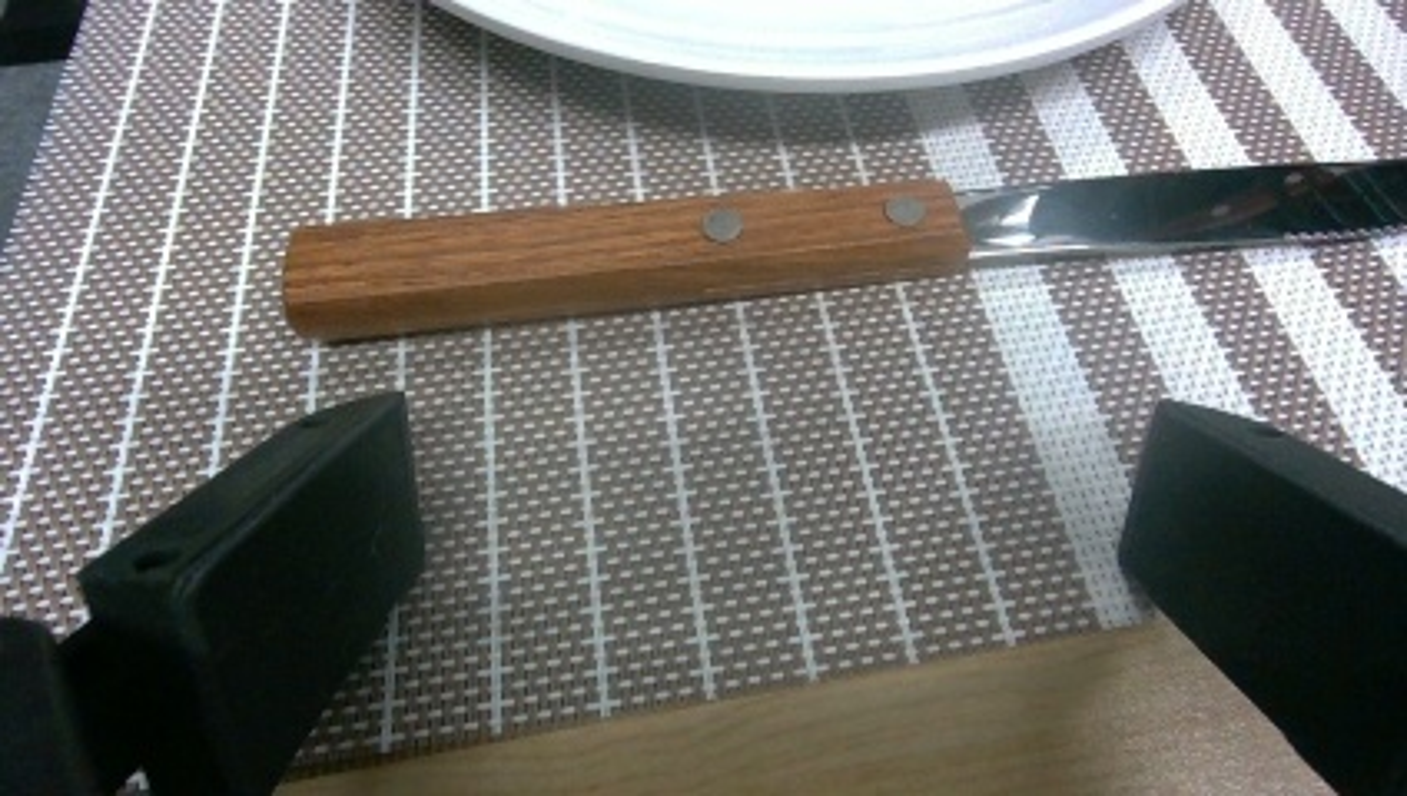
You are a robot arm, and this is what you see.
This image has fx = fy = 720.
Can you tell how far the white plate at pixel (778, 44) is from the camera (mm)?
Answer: Somewhere near 119 mm.
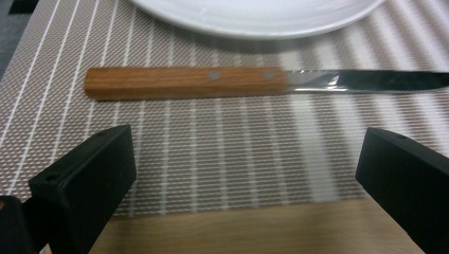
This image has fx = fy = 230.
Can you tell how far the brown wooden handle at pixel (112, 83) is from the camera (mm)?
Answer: Somewhere near 110 mm.
